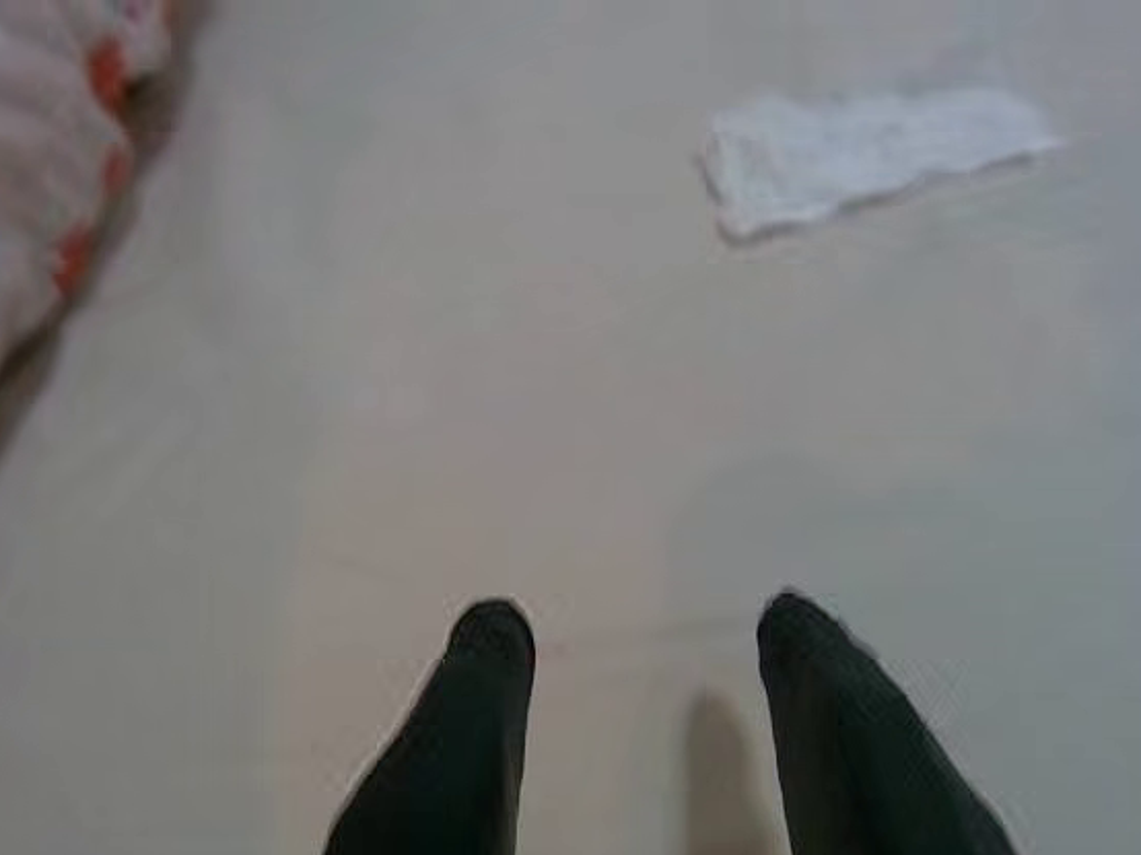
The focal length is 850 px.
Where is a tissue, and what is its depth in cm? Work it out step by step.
Location: (863, 155)
Endpoints: (706, 186), (1007, 92)
Size in pixels = sqrt((1007 - 706)**2 + (186 - 92)**2) = 315 px
Real size ~ 8.9 cm
Distance = focal length * real size / size in pixels = 850 * 8.9 / 315 = 24.0 cm
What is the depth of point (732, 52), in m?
0.28
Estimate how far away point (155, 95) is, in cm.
36.2
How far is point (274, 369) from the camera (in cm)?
22.9
